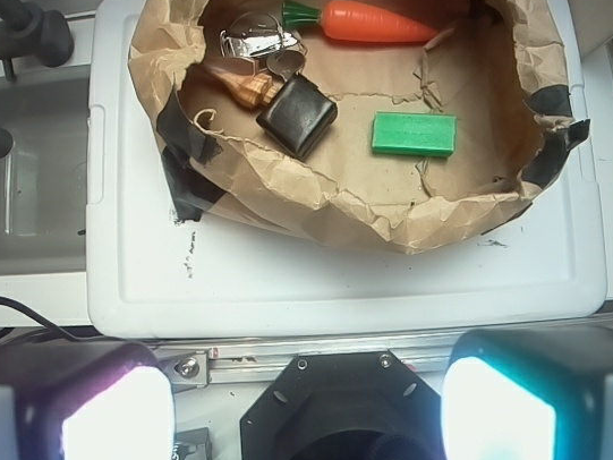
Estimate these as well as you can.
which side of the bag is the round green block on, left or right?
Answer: The green block is on the right side of the bag, but it's rectangular, not round.
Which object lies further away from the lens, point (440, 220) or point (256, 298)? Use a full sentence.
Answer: Looking at point (440, 220) and point (256, 298), the one further back is point (256, 298).
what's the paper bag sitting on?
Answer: a white plastic lid or tub
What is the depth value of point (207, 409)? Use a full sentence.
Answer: Along the camera's viewing axis, point (207, 409) is 27.0 centimeters out.
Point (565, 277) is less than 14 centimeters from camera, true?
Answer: nope
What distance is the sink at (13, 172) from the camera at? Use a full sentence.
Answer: The camera is separated from the sink at (13, 172) by 30.0 centimeters.
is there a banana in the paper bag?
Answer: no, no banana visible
